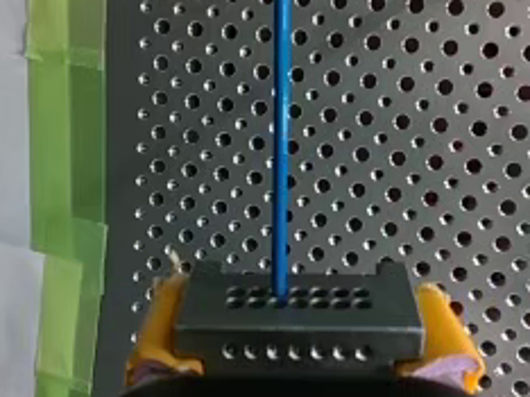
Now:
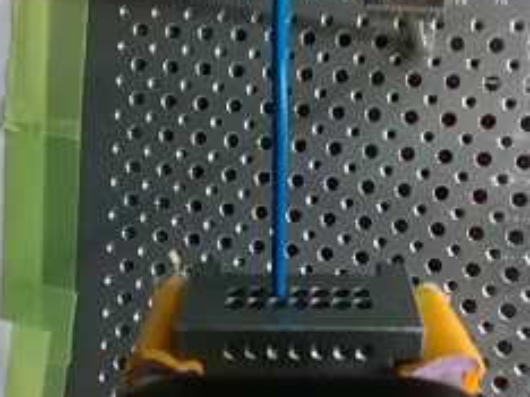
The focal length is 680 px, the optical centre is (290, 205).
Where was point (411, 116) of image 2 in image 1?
[450, 47]
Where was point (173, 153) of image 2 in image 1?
[201, 84]
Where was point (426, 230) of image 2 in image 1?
[462, 166]
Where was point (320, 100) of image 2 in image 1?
[355, 30]
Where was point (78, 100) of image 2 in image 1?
[101, 28]
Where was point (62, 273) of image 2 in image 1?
[91, 205]
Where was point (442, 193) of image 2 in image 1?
[480, 129]
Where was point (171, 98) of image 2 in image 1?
[197, 26]
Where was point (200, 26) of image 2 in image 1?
out of view
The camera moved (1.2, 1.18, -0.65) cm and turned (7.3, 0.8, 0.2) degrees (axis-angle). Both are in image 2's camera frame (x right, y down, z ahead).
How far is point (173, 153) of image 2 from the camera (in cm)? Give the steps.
Same point in image 1: (201, 84)
Lens distortion: small
Without the rotation = (201, 84) rotated by (-7.3, -0.8, -0.2) degrees = (192, 172)
Shift in x = 192 - 173 = 19 px
Pixels from centre = 192 - 290 = -98 px
Depth = (focal length * move right - pixels from centre * move ahead) / shift = (680 * 1.2 - (-98) * (-0.65)) / 19 = (816 - 63.7) / 19 = 752.3 / 19 = 39.6 cm
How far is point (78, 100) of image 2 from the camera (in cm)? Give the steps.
Same point in image 1: (101, 28)
Lens distortion: small
Without the rotation = (101, 28) rotated by (-7.3, -0.8, -0.2) degrees = (95, 118)
Shift in y = 118 - 100 = 18 px
Pixels from centre = 118 - 205 = -87 px
Depth = (focal length * move down - pixels from centre * move ahead) / shift = (680 * 1.18 - (-87) * (-0.65)) / 18 = (802.4 - 56.55) / 18 = 745.85 / 18 = 41.4 cm
